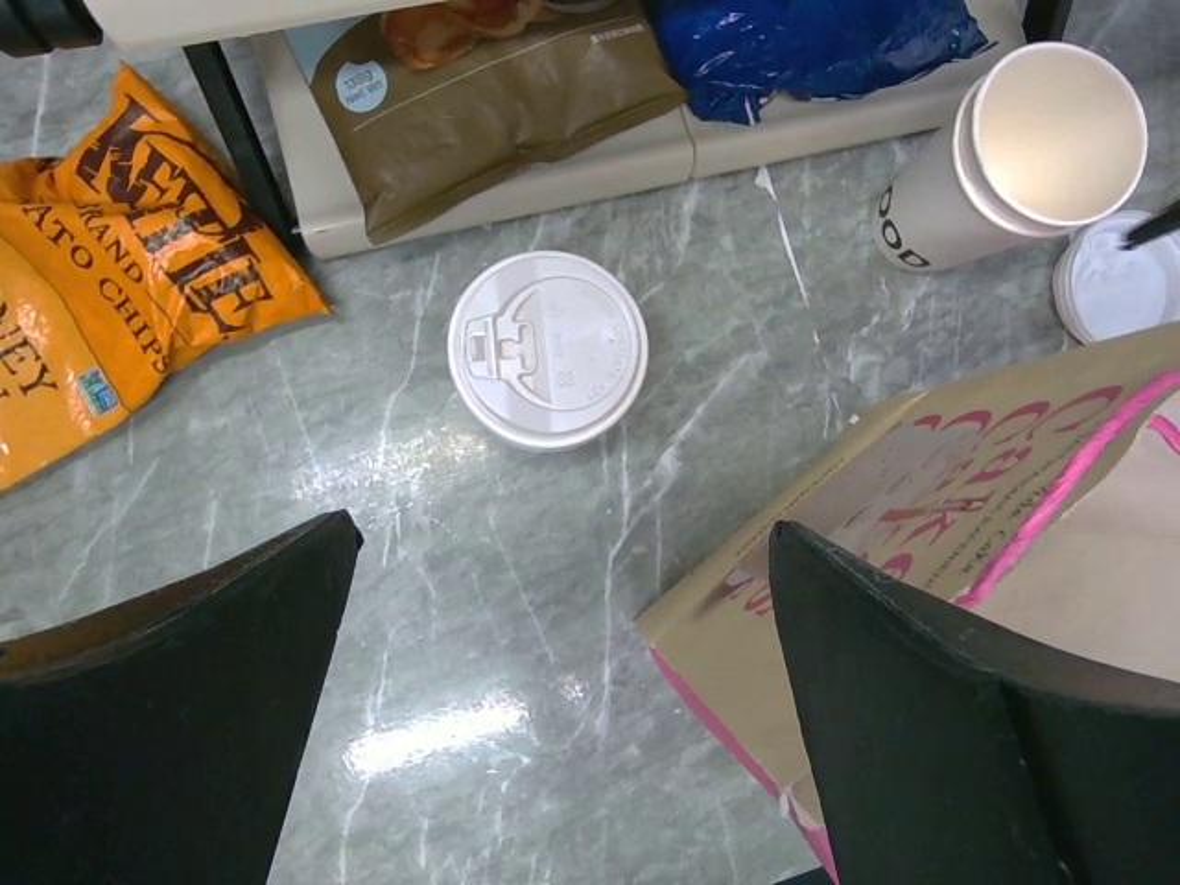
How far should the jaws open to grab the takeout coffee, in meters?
0.09 metres
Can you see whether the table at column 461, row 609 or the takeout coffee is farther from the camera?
The table
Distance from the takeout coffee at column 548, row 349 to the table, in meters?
0.18 metres
